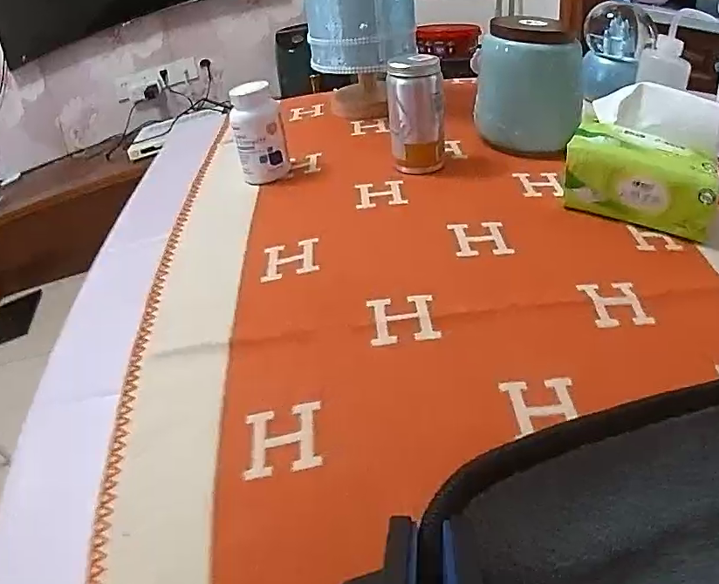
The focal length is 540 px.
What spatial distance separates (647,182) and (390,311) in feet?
0.77

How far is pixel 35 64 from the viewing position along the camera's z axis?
1.73 metres

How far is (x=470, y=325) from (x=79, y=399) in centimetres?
27.8

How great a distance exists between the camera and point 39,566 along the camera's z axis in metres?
0.24

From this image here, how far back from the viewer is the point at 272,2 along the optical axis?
174.3cm

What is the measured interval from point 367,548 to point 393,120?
1.278 feet

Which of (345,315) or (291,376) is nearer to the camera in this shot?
(291,376)

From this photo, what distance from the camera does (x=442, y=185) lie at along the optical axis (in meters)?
0.49

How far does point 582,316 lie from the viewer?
0.34 metres

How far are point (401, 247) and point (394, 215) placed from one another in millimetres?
48

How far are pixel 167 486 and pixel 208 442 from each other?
0.04m

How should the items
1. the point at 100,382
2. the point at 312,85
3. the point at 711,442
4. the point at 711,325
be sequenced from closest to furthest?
1. the point at 711,442
2. the point at 711,325
3. the point at 100,382
4. the point at 312,85

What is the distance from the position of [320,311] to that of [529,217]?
7.72 inches

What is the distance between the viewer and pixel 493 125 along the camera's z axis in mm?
530

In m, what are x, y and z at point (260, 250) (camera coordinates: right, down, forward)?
(-0.083, -0.036, 0.445)

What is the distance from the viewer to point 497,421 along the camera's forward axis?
0.28 meters

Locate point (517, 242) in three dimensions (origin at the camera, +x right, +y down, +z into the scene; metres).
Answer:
(0.122, -0.041, 0.409)

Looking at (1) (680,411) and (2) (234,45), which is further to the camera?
(2) (234,45)

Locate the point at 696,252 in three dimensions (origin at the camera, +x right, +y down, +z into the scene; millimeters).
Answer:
(275, -45, 383)

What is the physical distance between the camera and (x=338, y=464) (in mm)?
275

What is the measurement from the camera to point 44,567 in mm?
243

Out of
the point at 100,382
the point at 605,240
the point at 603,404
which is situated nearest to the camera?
the point at 603,404
